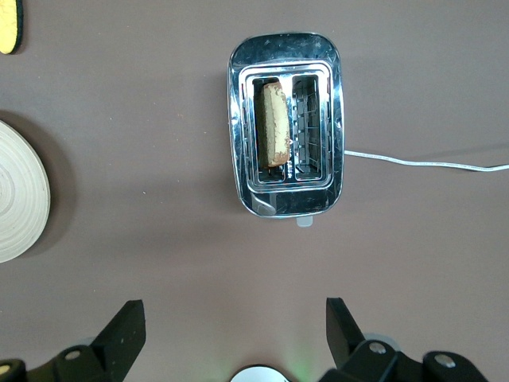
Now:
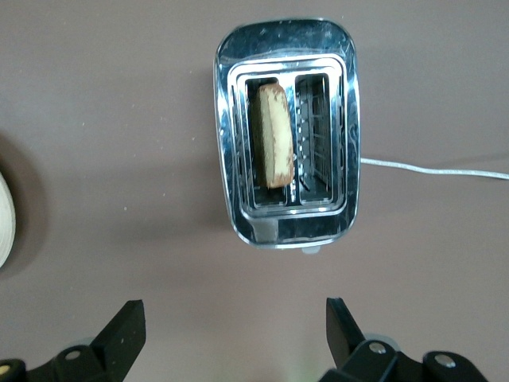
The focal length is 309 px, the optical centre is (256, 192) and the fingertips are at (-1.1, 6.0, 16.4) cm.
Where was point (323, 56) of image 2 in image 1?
[314, 62]
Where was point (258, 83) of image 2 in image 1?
[262, 83]
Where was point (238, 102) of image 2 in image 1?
[247, 97]
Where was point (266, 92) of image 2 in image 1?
[268, 89]
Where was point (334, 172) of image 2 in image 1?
[323, 155]
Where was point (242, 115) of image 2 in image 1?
[249, 108]
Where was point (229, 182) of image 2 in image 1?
[238, 161]
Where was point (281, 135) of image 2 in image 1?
[280, 121]
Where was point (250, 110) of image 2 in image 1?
[256, 106]
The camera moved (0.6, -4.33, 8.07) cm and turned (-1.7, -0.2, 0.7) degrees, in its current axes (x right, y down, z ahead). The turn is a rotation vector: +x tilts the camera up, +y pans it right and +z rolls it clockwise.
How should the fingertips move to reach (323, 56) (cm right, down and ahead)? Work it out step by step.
Match in image 1: (314, 62)
Lens distortion: small
Corrected for the turn = (314, 62) rotated by (1.7, 0.2, -0.7) degrees = (314, 50)
Disparity in x = 314 - 323 = -9 px, too small to triangulate
Estimated depth ≈ 31.3 cm
Right of the camera = (x - centre x) · depth / focal length = (323 - 256) · 31.3 / 309 = 6.8 cm
Down from the camera = (y - centre y) · depth / focal length = (56 - 192) · 31.3 / 309 = -13.8 cm
Offset = (right, down, depth) - fingertips = (6.8, -13.8, 31.3) - (-1.1, 6.0, 16.4) = (7.9, -19.8, 14.9) cm
Between the fingers? no
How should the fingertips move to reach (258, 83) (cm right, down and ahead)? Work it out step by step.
Match in image 1: (262, 83)
Lens distortion: small, but the shift is too small to rely on once the turn is undone
Estimated depth ≈ 33.1 cm
Right of the camera = (x - centre x) · depth / focal length = (258 - 256) · 33.1 / 309 = 0.2 cm
Down from the camera = (y - centre y) · depth / focal length = (83 - 192) · 33.1 / 309 = -11.7 cm
Offset = (right, down, depth) - fingertips = (0.2, -11.7, 33.1) - (-1.1, 6.0, 16.4) = (1.3, -17.7, 16.7) cm
Between the fingers? no
